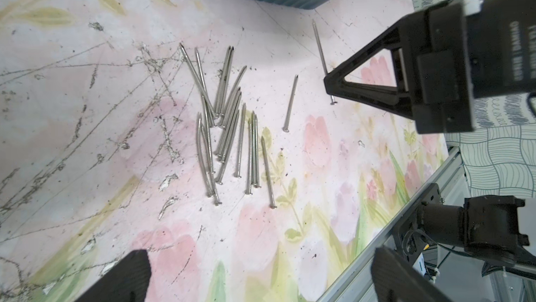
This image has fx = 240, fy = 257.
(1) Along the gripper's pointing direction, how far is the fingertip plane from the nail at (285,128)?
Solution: Approximately 19.6 cm.
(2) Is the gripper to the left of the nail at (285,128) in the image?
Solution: yes
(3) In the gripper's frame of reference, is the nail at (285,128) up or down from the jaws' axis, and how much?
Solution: Down by 4.3 cm.
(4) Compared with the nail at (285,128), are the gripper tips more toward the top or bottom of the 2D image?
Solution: Bottom.
